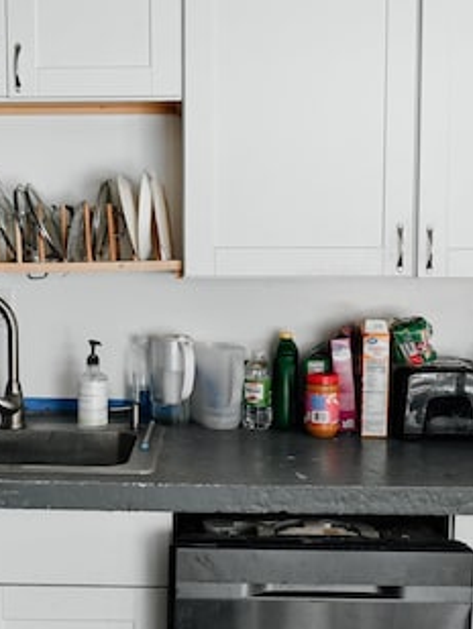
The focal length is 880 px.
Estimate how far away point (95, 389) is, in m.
2.244
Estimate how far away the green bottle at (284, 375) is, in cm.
225.0
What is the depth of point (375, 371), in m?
2.150
